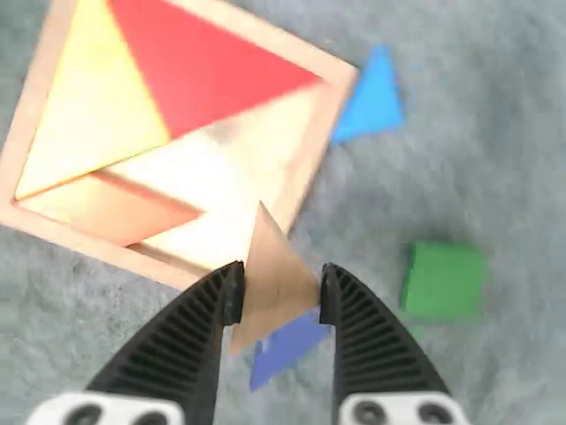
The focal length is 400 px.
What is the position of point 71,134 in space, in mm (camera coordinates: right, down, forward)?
(-85, -30, 166)

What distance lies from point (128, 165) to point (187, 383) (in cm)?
11.8

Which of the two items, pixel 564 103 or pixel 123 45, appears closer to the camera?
pixel 123 45

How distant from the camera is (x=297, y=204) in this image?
183 millimetres

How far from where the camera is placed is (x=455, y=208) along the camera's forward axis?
7.76 inches

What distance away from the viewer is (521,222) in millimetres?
202

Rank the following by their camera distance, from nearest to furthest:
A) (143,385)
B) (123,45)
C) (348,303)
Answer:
(143,385), (348,303), (123,45)

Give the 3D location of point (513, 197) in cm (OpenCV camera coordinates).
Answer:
(11.6, -0.5, 19.9)

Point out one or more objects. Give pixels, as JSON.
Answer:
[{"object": "tan triangle", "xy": [263, 252]}]

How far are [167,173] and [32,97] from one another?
0.196 feet

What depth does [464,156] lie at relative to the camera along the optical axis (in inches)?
7.61

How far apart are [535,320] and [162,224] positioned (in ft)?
0.648

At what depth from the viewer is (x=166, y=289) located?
0.629ft

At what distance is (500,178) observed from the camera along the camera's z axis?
7.75 inches

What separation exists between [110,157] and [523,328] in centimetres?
22.2

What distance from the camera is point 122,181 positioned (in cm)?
17.4

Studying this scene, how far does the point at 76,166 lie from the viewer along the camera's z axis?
16.8cm
